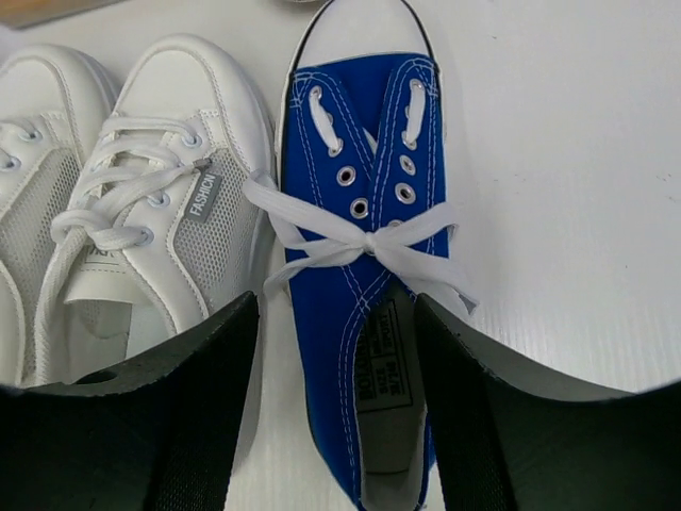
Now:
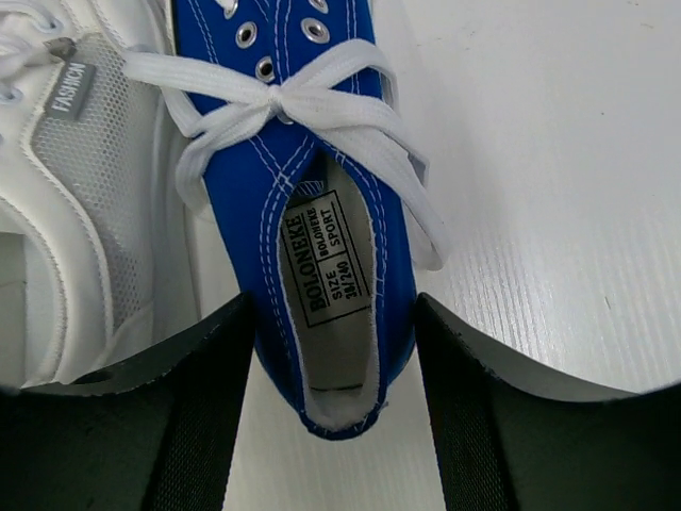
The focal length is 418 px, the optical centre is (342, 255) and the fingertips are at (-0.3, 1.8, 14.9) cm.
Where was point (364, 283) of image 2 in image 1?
[407, 384]
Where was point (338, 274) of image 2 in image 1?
[387, 371]
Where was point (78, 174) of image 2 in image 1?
[200, 264]
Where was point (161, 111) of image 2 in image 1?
[261, 212]
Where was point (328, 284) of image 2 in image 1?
[377, 379]
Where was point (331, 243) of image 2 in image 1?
[384, 344]
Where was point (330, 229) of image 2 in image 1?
[385, 332]
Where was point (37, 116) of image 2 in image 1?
[179, 219]
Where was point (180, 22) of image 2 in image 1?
[289, 152]
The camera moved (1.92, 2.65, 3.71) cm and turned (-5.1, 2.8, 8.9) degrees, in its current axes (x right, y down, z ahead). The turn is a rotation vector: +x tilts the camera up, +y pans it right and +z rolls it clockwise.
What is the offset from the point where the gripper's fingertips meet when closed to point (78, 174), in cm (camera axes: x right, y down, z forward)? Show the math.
Same point in image 1: (200, 264)
Lens distortion: small
With the camera's turn undone = (200, 264) rotated by (5.1, -2.8, -8.9) degrees = (177, 251)
Shift in x = 177 - 78 = 99 px
Pixels from centre = 177 - 342 = -165 px
Depth = (focal length × move right - pixels from centre × move ahead) / shift = (418 × 1.92 - (-165) × 3.71) / 99 = (802.56 - (-612.15)) / 99 = 1414.71 / 99 = 14.3 cm
Right of the camera = (x - centre x) × depth / focal length = (78 - 342) × 14.3 / 418 = -9.0 cm
Down from the camera = (y - centre y) × depth / focal length = (174 - 255) × 14.3 / 418 = -2.8 cm
Offset = (right, down, depth) - fingertips = (-9.0, -2.8, 14.3) - (-0.3, 1.8, 14.9) = (-8.7, -4.6, -0.6) cm
Between the fingers? no
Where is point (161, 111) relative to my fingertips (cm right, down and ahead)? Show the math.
Same point in image 1: (261, 212)
Lens distortion: small
With the camera's turn undone = (261, 212) rotated by (5.1, -2.8, -8.9) degrees = (230, 188)
Shift in y = 188 - 111 = 77 px
Pixels from centre = 188 - 255 = -67 px
Depth = (focal length × move down - pixels from centre × move ahead) / shift = (418 × 2.65 - (-67) × 3.71) / 77 = (1107.7 - (-248.57)) / 77 = 1356.27 / 77 = 17.6 cm
Right of the camera = (x - centre x) × depth / focal length = (161 - 342) × 17.6 / 418 = -7.6 cm
Down from the camera = (y - centre y) × depth / focal length = (111 - 255) × 17.6 / 418 = -6.1 cm
Offset = (right, down, depth) - fingertips = (-7.6, -6.1, 17.6) - (-0.3, 1.8, 14.9) = (-7.3, -7.9, 2.7) cm
Between the fingers? no
